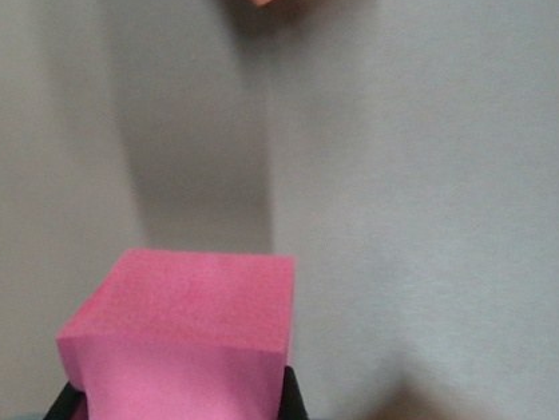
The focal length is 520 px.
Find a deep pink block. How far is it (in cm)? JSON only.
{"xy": [174, 351], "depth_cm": 12.6}
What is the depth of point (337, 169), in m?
0.238
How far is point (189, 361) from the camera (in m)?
0.127
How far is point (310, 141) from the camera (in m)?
0.238
